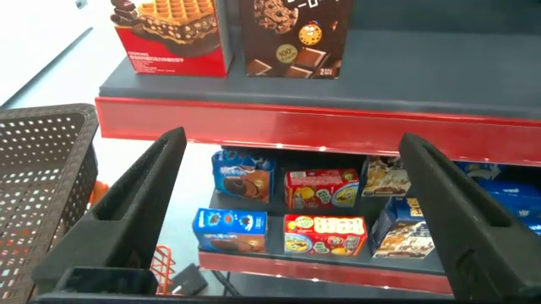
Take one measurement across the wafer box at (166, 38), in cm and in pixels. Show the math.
Real size ~ 9.9 cm
Opposite edges: (120, 38), (228, 38)
Size in pixels = 228 - 120 = 108 px
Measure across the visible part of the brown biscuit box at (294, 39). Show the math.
Real size ~ 8.8 cm
Opposite edges: (243, 39), (345, 39)
Size in pixels = 345 - 243 = 102 px
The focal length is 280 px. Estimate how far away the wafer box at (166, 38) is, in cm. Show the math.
Distance from the camera = focal length * real size / size in pixels = 280 * 9.9 / 108 = 25.7 cm
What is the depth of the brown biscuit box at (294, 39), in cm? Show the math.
Distance from the camera = focal length * real size / size in pixels = 280 * 8.8 / 102 = 24.2 cm
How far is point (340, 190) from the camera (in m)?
0.59
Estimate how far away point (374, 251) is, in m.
0.54
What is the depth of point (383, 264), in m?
0.54
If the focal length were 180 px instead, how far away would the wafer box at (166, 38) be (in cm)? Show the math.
Distance from the camera = focal length * real size / size in pixels = 180 * 9.9 / 108 = 16.5 cm
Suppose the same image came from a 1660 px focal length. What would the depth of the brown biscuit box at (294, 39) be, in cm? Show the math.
Distance from the camera = focal length * real size / size in pixels = 1660 * 8.8 / 102 = 143.2 cm
